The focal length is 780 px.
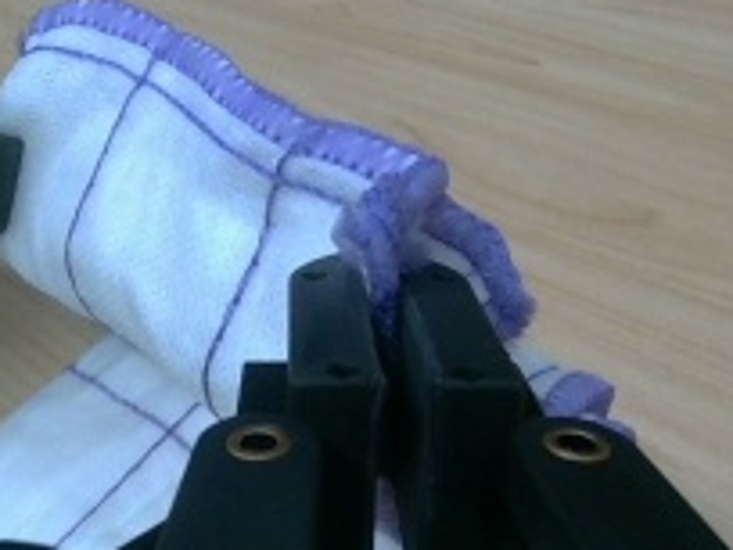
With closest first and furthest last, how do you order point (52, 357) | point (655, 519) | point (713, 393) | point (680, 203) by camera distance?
1. point (655, 519)
2. point (713, 393)
3. point (52, 357)
4. point (680, 203)

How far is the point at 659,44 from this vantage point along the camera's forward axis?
310 mm

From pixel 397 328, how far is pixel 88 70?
0.305 feet

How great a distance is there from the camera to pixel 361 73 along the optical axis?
317mm

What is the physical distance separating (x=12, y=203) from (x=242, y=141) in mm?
68

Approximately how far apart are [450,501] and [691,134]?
227 mm

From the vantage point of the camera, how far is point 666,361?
0.677 ft

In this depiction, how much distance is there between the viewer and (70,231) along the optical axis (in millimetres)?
155

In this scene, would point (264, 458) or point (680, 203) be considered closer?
point (264, 458)

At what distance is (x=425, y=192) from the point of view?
10.8 cm

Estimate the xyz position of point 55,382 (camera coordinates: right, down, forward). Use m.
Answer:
(-0.090, 0.031, 0.217)

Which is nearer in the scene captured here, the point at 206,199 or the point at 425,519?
the point at 425,519

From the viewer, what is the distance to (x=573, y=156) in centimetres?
26.8

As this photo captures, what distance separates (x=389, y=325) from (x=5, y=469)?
5.74 inches

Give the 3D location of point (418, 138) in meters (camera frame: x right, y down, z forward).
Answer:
(0.018, -0.049, 0.284)

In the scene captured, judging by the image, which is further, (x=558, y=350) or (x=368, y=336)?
(x=558, y=350)

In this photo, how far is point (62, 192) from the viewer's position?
15.5cm

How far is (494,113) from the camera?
0.289m

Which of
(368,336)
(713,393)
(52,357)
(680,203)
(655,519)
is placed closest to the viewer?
(655,519)

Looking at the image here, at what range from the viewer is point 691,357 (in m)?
0.206

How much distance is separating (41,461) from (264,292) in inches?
4.60

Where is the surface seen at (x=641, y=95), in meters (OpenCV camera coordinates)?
(0.097, -0.064, 0.289)

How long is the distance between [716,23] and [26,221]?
273 millimetres
